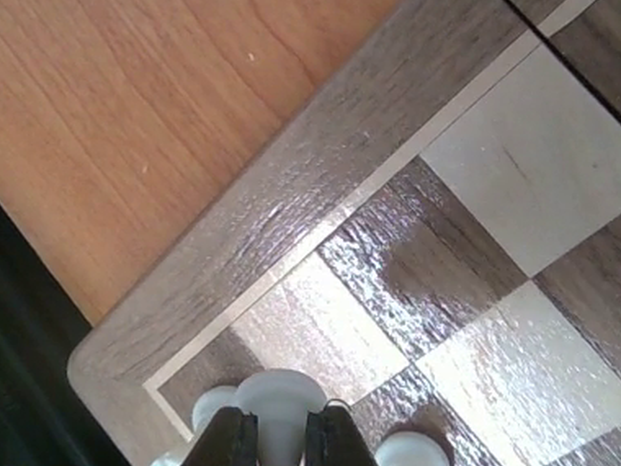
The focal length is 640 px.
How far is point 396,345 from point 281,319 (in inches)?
1.02

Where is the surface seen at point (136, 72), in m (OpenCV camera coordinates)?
(-0.047, -0.043, 0.170)

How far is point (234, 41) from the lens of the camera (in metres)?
0.16

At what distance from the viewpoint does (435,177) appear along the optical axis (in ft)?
0.40

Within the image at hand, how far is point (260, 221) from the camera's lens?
138 mm

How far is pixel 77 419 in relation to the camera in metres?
0.22

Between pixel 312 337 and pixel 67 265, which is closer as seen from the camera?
pixel 312 337

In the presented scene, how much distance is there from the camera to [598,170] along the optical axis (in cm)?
11.1

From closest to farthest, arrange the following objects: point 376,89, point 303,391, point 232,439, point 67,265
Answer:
point 232,439 < point 303,391 < point 376,89 < point 67,265

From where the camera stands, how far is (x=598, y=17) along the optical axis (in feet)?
0.34

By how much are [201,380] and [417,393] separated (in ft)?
0.17

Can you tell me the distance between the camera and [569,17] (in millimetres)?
107

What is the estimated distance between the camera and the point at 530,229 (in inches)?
4.61

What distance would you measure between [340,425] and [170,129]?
0.363ft

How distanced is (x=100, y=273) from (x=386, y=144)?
0.351 feet

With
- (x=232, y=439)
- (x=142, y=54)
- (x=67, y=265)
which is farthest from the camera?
(x=67, y=265)

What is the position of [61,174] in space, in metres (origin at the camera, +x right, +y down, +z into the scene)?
(-0.075, -0.018, 0.188)

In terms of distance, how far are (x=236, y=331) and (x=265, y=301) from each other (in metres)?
0.01

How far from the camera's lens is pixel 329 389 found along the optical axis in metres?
0.14

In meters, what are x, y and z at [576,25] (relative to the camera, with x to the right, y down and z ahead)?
(0.044, -0.034, 0.107)

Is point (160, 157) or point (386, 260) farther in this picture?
point (160, 157)

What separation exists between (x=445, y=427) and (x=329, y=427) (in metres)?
0.06
